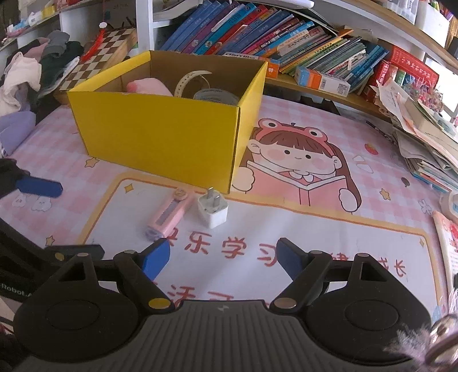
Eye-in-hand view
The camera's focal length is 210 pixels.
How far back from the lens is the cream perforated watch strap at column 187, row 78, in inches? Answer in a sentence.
Measured from the camera, the cream perforated watch strap at column 187, row 78 is 13 in away.
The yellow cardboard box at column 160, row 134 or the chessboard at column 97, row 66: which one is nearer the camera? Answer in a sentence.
Comparing how far the yellow cardboard box at column 160, row 134 and the chessboard at column 97, row 66 are from the camera, the nearer is the yellow cardboard box.
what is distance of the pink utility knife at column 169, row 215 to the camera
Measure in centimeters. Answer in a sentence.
The distance between the lens and the pink utility knife at column 169, row 215 is 22 cm.
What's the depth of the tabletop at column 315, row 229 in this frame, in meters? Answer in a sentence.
Along the camera's viewing axis, the tabletop at column 315, row 229 is 0.24 m out.
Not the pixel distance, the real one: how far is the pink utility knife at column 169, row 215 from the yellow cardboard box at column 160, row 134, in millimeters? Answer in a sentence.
The segment joining the pink utility knife at column 169, row 215 and the yellow cardboard box at column 160, row 134 has a length of 88 mm.
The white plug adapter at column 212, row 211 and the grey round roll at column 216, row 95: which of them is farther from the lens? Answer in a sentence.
Between the white plug adapter at column 212, row 211 and the grey round roll at column 216, row 95, the more distant from the lens is the grey round roll.
